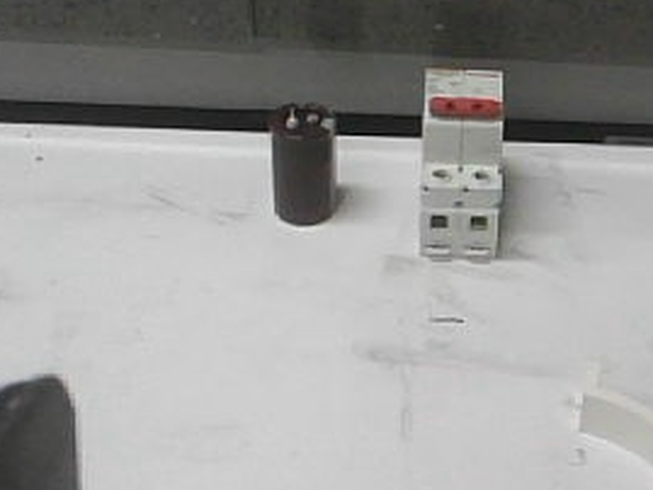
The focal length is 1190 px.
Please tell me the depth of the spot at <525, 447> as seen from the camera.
45.6 cm

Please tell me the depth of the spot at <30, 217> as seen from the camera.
57.5 cm

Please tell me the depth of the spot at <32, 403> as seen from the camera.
11.0 cm

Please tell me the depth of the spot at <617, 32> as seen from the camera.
55.4 cm

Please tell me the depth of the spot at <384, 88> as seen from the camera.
60.6 cm

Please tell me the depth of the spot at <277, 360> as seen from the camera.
49.7 cm

